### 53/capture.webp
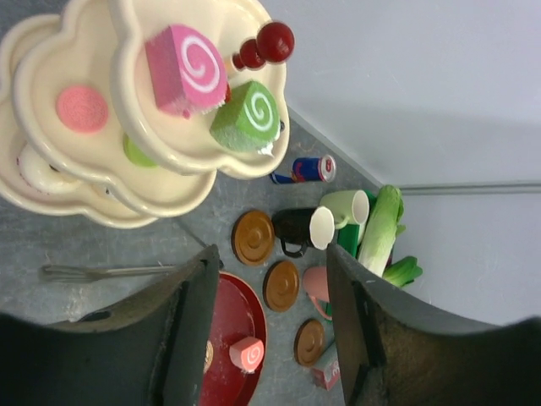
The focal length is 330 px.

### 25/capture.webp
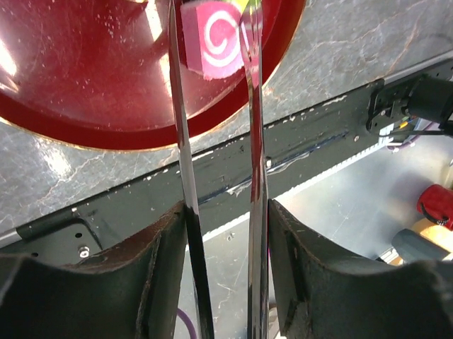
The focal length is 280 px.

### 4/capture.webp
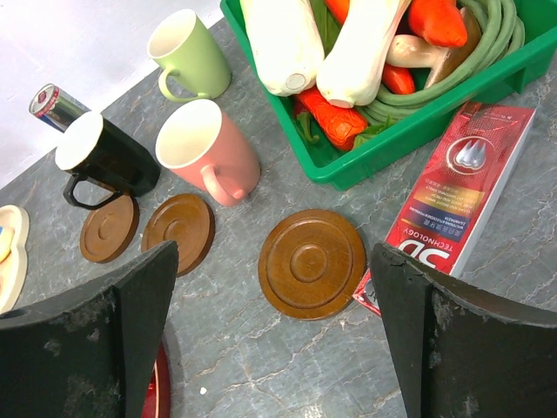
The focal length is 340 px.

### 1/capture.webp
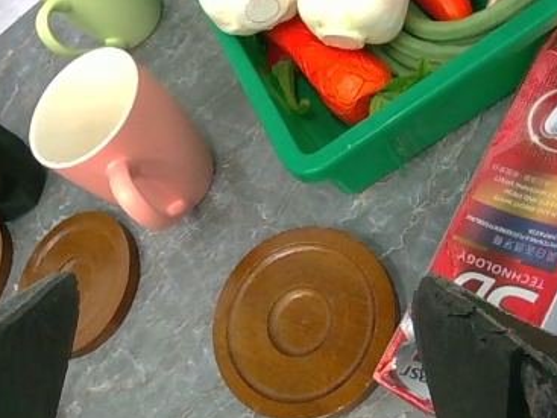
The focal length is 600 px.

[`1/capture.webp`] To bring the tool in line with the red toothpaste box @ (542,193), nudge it right.
